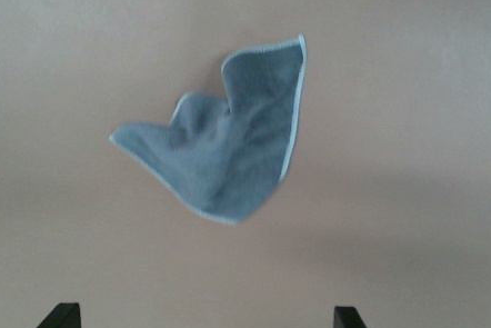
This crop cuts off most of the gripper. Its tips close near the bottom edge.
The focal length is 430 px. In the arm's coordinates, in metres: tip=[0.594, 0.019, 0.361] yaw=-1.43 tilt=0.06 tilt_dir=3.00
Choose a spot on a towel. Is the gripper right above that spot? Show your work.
Towel: pixel (220, 156)
Spot straight below the gripper: (232, 158)
Offset right in the image ≈ -0.012 m
Offset up in the image ≈ 0.007 m
Image right, in the arm's axes = (cos(yaw), sin(yaw)) = (cos(-1.43), sin(-1.43)) = (0.140, -0.990)
Image up, in the arm's axes = (-sin(yaw), cos(yaw)) = (0.990, 0.140)
Move = offset right * image right + offset up * image up = -0.012 * (0.140, -0.990) + 0.007 * (0.990, 0.140) = (0.005, 0.013) m
New position = tip + move = (0.594, 0.019) + (0.005, 0.013) = (0.599, 0.032) m
Length of the move = sqrt(0.005^2 + 0.013^2) = 0.014 m
Lined up (within 0.02 m)? 0.014 < 0.02, so yes
